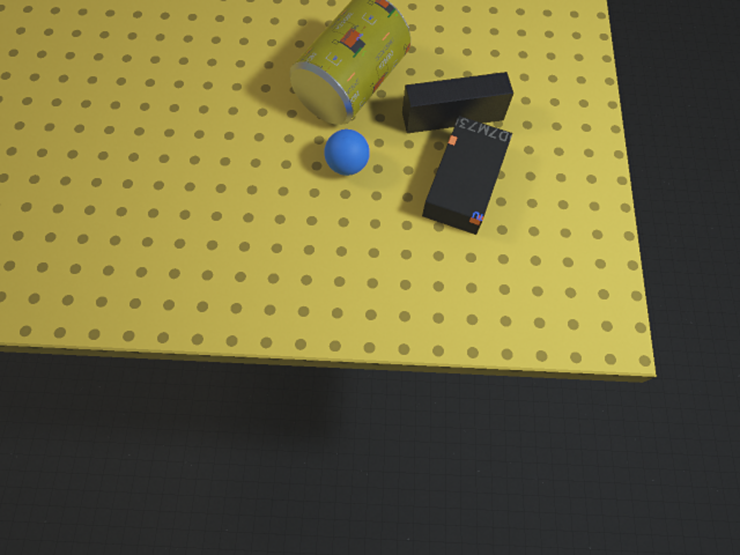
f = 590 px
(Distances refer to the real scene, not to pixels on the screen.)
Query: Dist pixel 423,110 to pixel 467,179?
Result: 3 inches
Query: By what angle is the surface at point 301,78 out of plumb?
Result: 0 deg
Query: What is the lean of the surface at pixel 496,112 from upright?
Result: 0 deg
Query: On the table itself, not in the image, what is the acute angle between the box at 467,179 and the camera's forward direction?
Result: 18 deg
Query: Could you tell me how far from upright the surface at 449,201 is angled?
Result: 89 deg
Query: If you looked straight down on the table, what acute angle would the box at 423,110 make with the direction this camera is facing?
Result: 78 deg
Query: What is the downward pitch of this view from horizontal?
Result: 69 deg
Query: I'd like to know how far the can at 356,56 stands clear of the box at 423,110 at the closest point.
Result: 1 inch
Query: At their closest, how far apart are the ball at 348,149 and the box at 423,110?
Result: 2 inches
